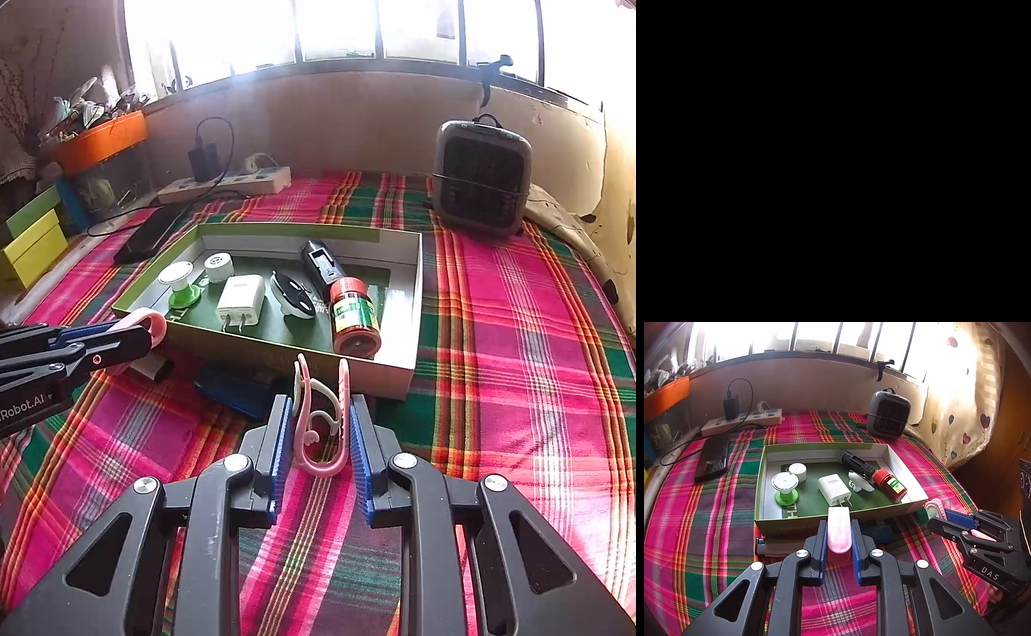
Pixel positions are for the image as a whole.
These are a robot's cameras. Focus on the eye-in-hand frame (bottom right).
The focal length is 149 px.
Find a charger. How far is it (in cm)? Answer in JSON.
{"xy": [835, 492], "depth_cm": 19.8}
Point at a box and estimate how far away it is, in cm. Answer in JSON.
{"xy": [760, 505], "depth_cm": 16.5}
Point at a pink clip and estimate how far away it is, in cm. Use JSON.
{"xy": [838, 529], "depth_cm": 10.7}
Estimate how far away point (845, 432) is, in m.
0.374
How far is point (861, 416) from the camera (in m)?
0.505
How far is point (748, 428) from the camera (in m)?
0.332
